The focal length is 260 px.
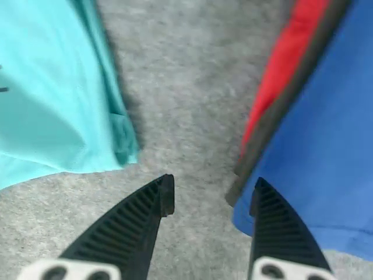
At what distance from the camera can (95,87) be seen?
16.8 centimetres

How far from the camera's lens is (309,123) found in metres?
0.12

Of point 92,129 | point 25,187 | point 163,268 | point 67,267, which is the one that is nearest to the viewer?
point 67,267

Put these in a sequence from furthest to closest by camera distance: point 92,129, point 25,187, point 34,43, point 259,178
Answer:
point 25,187 > point 92,129 > point 34,43 > point 259,178

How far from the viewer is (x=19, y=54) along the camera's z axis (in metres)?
0.16

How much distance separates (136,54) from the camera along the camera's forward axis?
0.514 feet

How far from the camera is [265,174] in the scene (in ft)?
0.46

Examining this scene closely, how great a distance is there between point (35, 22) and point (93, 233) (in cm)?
13.0

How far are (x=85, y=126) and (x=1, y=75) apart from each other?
5.9 cm

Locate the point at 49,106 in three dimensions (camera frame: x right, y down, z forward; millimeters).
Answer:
(-95, -22, 176)

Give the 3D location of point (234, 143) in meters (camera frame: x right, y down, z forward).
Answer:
(0.029, 0.002, 0.184)

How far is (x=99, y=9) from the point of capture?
14.7 cm

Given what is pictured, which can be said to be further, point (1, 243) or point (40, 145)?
point (1, 243)

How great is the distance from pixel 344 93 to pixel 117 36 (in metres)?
0.12

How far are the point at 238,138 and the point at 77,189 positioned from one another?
0.433ft

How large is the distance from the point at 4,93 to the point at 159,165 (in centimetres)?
11.3

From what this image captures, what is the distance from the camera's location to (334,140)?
120 mm

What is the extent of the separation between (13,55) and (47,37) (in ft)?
0.09

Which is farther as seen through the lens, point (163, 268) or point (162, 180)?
point (163, 268)

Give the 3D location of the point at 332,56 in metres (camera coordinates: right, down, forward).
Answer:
(0.057, -0.034, 0.108)

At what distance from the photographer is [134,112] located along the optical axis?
17.4 cm

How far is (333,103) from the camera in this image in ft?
0.37
